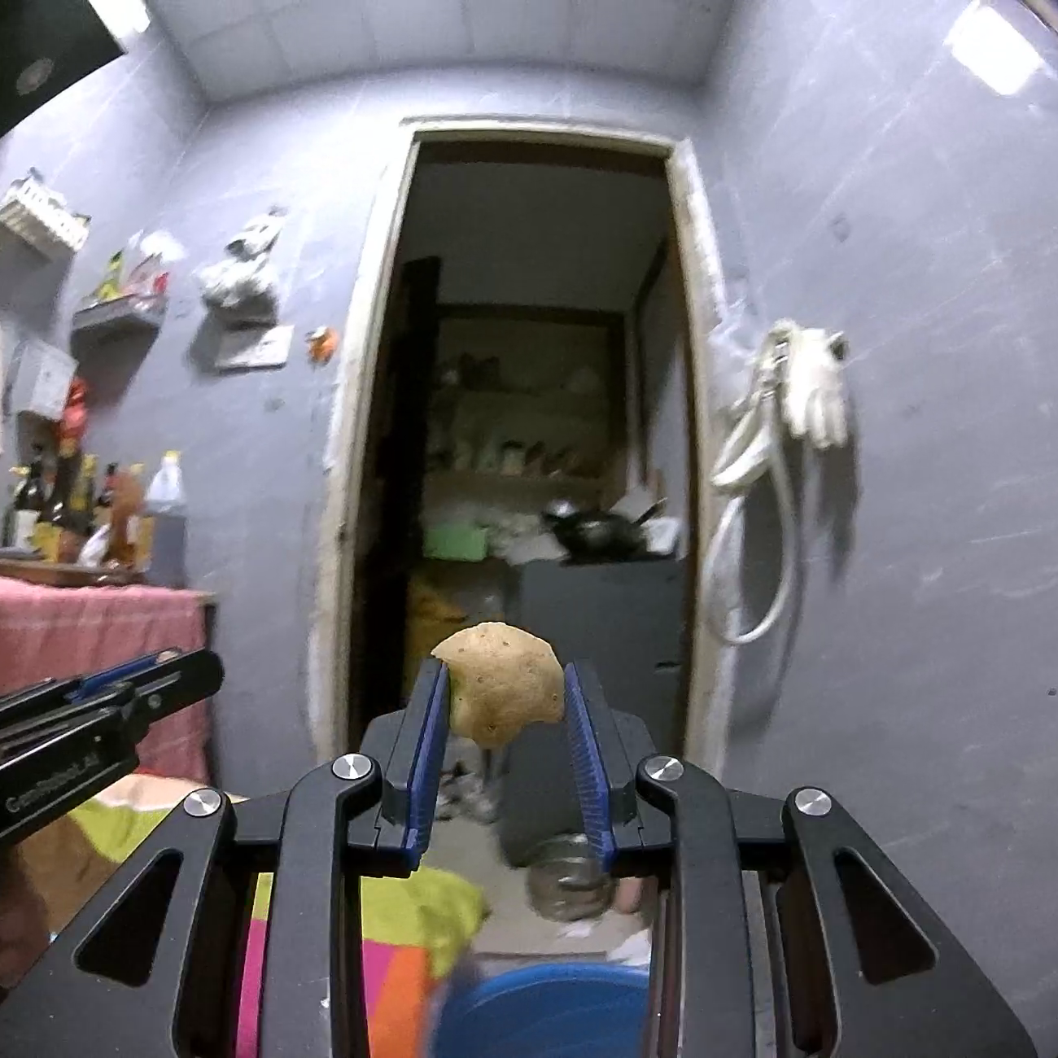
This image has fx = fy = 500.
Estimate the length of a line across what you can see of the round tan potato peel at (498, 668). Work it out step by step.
Physical span ≈ 3.0 cm
Edge pixels: (486, 622), (516, 736)
Span in pixels = √((516 - 486)² + (736 - 622)²) = 118 px
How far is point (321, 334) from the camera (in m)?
0.868
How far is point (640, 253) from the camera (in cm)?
170.9
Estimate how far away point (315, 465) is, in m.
0.874
